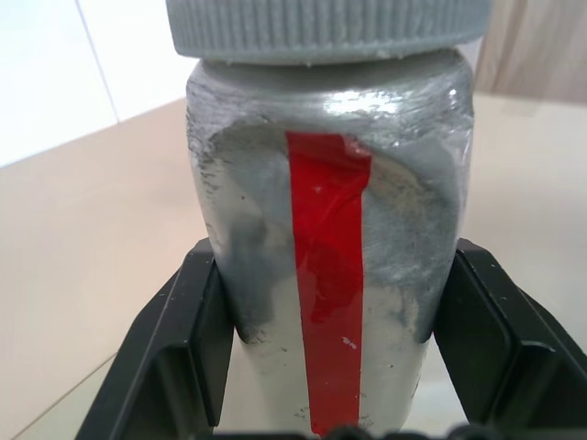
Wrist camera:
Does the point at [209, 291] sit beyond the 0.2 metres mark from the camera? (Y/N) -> N.
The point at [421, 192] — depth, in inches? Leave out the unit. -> 2.3
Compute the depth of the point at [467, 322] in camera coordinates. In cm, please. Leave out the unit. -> 7.1
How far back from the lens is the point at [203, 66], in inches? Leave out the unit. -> 2.4
